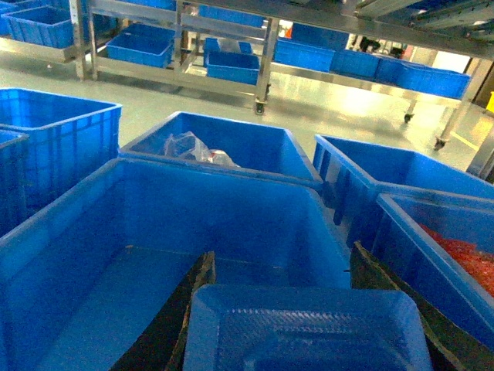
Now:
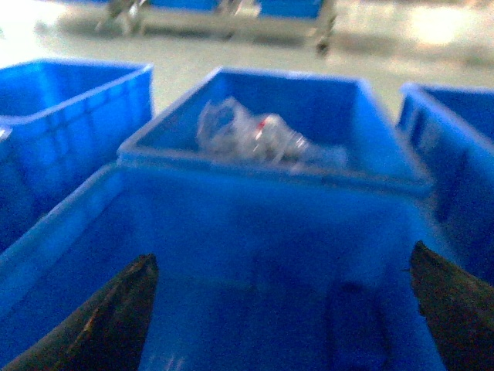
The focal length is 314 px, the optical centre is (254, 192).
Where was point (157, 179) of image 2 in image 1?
[147, 171]
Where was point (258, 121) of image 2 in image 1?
[210, 152]
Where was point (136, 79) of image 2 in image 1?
[109, 113]
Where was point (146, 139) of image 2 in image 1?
[136, 147]
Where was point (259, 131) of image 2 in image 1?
[211, 158]
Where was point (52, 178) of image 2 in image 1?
[44, 178]
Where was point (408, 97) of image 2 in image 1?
[318, 144]
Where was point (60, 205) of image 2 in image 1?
[90, 175]
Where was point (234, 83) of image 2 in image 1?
[191, 123]
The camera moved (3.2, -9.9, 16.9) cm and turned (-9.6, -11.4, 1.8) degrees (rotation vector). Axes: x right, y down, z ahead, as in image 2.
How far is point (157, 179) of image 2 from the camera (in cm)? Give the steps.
In image 1: (147, 171)
Lens distortion: small
Without the rotation = (147, 171) rotated by (9.6, 11.4, -1.8) degrees = (210, 122)
Disparity in y = 122 - 179 = -57 px
Pixels from centre = 122 - 192 = -70 px
Depth = (focal length * move down - pixels from centre * move ahead) / disparity = (314 * (-9.9) - (-70) * 16.9) / (-57) = (-3108.6 - (-1183)) / (-57) = -1925.6 / (-57) = 33.8 cm
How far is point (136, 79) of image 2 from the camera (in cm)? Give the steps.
In image 1: (109, 113)
Lens distortion: small
Without the rotation = (109, 113) rotated by (9.6, 11.4, -1.8) degrees = (171, 65)
Disparity in x = 171 - 136 = 35 px
Pixels from centre = 171 - 254 = -83 px
Depth = (focal length * move right - pixels from centre * move ahead) / disparity = (314 * 3.2 - (-83) * 16.9) / 35 = (1004.8 - (-1402.7)) / 35 = 2407.5 / 35 = 68.8 cm
